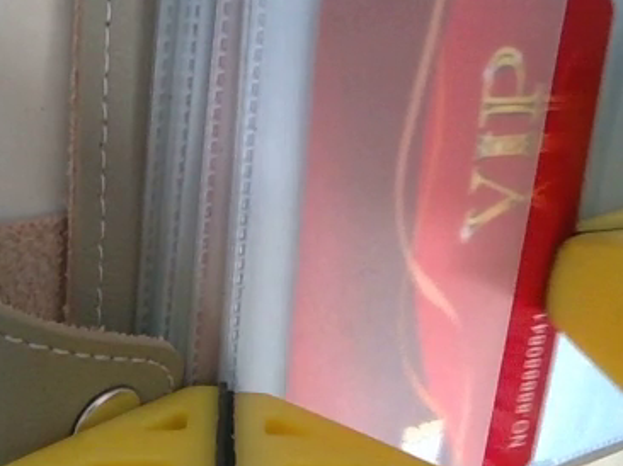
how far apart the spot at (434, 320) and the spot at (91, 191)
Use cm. 5.5
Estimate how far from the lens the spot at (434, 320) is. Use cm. 10.6
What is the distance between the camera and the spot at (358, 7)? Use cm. 8.0
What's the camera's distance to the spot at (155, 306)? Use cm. 8.4
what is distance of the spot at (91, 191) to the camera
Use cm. 7.9
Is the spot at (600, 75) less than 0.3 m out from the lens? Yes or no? yes
